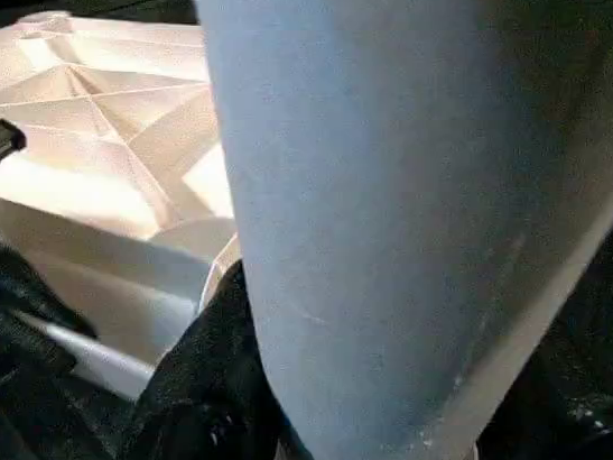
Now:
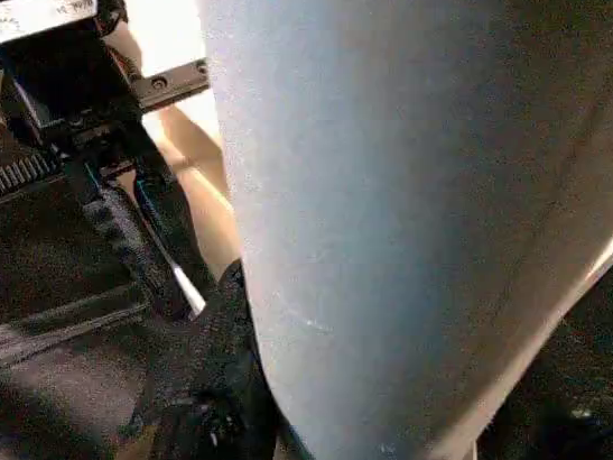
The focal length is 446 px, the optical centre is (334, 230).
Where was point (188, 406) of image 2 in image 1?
on the gripper
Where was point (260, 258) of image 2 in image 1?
on the gripper
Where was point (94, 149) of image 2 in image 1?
out of view
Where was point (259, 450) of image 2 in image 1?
on the gripper
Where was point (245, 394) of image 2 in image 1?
on the gripper
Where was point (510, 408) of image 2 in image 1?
on the gripper
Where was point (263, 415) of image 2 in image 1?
on the gripper
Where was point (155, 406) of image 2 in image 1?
on the gripper
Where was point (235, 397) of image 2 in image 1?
on the gripper
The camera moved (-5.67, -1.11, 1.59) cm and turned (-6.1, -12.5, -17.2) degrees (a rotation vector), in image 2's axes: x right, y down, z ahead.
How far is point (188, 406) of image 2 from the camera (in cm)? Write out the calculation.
In image 1: it moves with the camera, so can't triangulate
Estimated depth ≈ 6.4 cm
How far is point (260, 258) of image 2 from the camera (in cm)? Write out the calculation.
In image 1: it moves with the camera, so can't triangulate
Estimated depth ≈ 5.9 cm
